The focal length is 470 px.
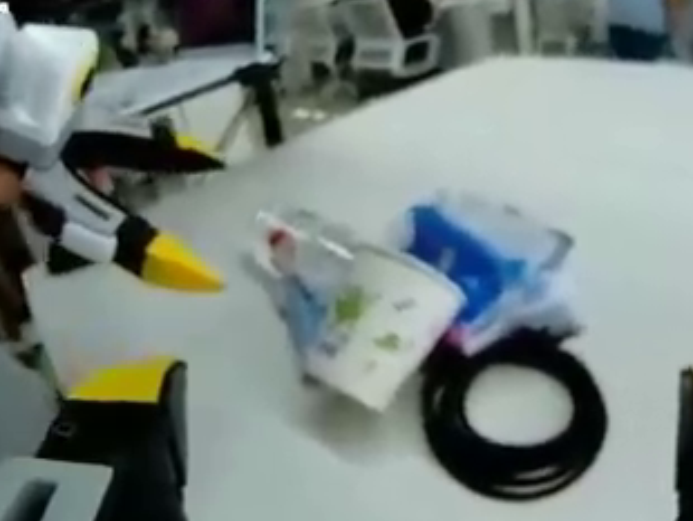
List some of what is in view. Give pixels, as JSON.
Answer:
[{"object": "black cable ring", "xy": [515, 417]}]

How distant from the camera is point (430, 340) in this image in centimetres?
26.0

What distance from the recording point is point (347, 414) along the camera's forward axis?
282 mm

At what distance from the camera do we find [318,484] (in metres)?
0.243

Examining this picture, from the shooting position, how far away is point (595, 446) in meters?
0.213

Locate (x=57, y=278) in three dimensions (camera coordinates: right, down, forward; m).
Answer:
(-0.349, 0.039, 0.496)

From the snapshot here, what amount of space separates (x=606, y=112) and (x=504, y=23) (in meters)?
3.347

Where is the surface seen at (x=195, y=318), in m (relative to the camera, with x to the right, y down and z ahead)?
(-0.130, 0.054, 0.396)

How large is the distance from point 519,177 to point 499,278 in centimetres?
26.1

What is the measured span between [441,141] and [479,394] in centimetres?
45.4

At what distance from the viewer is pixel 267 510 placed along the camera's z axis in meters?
0.232

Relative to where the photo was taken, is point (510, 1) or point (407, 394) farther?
point (510, 1)

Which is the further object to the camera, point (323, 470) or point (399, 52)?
point (399, 52)

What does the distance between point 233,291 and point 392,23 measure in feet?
9.686

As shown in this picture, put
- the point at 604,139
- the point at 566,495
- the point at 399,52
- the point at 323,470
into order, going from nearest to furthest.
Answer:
the point at 566,495
the point at 323,470
the point at 604,139
the point at 399,52

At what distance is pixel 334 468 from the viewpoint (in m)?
0.251

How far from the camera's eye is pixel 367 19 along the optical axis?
3085 millimetres

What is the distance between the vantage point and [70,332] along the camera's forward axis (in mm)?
400
